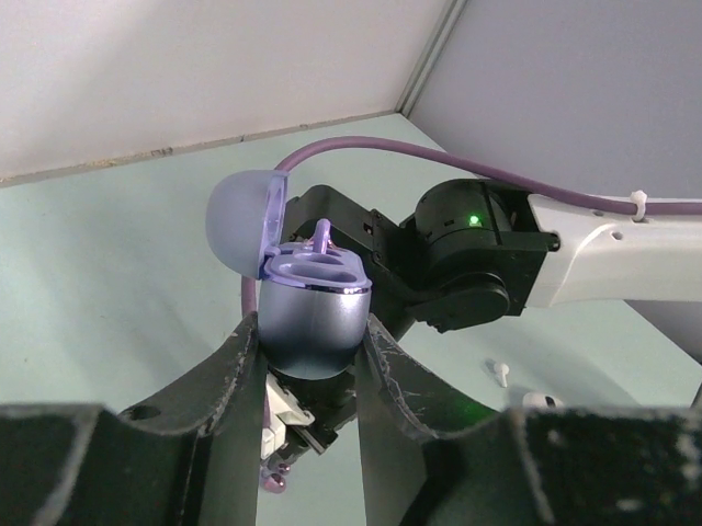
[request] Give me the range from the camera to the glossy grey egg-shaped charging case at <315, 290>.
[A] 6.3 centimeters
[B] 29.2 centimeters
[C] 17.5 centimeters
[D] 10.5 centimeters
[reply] D
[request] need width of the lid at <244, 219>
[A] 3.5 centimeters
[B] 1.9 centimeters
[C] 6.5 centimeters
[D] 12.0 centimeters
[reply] B
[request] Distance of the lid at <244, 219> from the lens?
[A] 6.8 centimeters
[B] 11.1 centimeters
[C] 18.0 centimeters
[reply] B
